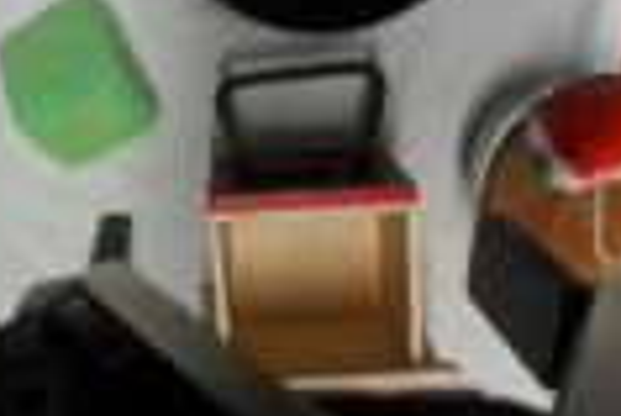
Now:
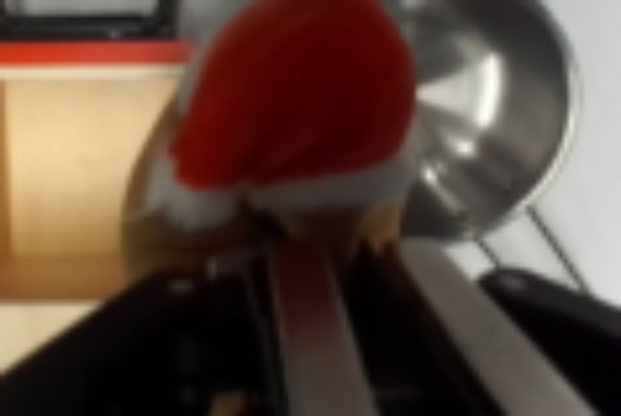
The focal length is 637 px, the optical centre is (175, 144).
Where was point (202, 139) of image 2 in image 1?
moved
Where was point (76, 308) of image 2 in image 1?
[333, 382]
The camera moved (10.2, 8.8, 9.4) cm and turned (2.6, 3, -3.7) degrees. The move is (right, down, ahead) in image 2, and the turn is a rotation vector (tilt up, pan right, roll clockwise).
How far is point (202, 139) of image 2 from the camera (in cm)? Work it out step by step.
In image 1: it moved, so can't triangulate
Depth ≈ 13.8 cm
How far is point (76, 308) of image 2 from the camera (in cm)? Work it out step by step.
In image 1: (333, 382)
Lens distortion: small
With the camera's turn undone = (333, 382) rotated by (-2.6, -3, 3.7) degrees = (284, 421)
Shift in x = 284 - 76 = 208 px
Pixels from centre = 284 - 175 = 109 px
Depth = (focal length × move right - pixels from centre × move ahead) / shift = (637 × 10.2 - 109 × 9.4) / 208 = (6497.4 - 1024.6) / 208 = 5472.8 / 208 = 26.3 cm
